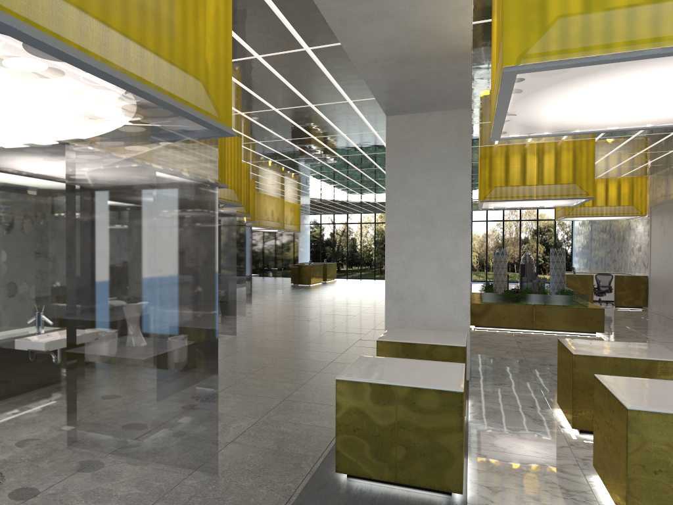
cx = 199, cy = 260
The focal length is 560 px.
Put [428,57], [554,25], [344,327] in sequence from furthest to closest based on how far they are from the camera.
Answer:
[344,327] > [428,57] > [554,25]

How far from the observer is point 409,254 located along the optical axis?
1155 centimetres

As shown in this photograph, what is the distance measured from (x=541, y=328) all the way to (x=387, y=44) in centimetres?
1387

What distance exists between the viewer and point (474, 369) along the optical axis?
12086 mm

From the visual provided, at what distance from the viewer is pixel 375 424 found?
6.03 meters

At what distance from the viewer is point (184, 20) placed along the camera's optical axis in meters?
5.30

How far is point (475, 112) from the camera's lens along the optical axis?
44.2 feet

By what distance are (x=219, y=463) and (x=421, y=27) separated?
5.95m

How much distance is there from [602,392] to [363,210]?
41460 mm

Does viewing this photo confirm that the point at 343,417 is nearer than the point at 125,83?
No

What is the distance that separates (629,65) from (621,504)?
13.0ft

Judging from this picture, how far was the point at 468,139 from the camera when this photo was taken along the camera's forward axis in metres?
11.0

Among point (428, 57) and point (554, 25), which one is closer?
point (554, 25)

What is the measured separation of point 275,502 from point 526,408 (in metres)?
5.70

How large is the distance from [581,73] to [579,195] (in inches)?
562

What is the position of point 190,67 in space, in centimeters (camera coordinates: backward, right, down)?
(-542, -9, -187)

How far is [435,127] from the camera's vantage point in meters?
11.3

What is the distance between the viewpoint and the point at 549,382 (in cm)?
1095

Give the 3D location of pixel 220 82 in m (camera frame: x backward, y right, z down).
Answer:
(-6.07, 0.23, -1.93)

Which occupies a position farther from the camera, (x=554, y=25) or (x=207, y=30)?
(x=207, y=30)

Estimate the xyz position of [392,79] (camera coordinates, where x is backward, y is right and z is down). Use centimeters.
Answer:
(-916, 314, -297)

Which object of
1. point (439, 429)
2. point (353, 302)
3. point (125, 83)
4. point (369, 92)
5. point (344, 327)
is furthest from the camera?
point (353, 302)

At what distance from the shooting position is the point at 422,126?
37.4 feet
